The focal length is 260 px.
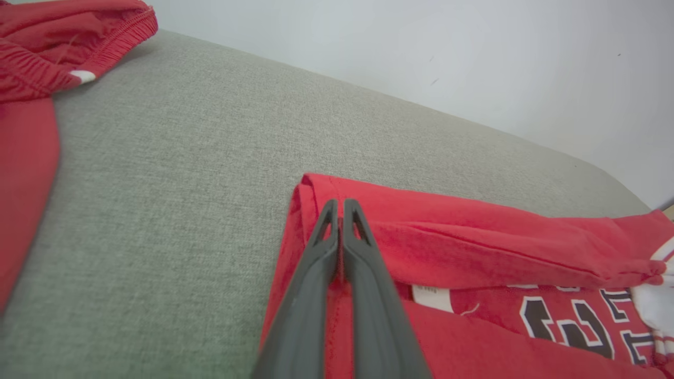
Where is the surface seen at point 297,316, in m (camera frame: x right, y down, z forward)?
(-0.009, 0.030, 0.057)

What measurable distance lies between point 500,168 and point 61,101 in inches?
14.41

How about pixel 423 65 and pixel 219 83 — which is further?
pixel 423 65

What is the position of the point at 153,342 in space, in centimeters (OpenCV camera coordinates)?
(-6.1, 5.4, 8.3)

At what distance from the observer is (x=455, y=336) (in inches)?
4.45

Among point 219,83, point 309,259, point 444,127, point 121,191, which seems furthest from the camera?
point 444,127

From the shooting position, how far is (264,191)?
140mm

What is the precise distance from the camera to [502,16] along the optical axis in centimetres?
44.6

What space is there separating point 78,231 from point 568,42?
29.91 inches

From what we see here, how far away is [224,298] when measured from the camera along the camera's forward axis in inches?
3.89

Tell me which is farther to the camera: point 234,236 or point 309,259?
point 234,236

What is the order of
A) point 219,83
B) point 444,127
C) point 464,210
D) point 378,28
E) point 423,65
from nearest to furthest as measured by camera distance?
point 464,210, point 219,83, point 444,127, point 378,28, point 423,65

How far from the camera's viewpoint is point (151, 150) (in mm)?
134

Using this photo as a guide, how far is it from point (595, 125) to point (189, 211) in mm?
939

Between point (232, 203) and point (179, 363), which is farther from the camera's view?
point (232, 203)

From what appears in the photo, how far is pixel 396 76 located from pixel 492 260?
0.451 meters

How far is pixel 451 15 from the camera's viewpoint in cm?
43.7

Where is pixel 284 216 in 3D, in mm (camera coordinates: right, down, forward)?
(-27, 18, 132)

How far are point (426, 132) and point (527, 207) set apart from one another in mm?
119

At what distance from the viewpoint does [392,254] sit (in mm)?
117

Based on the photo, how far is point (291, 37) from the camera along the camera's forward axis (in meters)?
0.430

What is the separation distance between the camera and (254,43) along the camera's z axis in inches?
16.86

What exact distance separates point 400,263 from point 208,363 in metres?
0.083
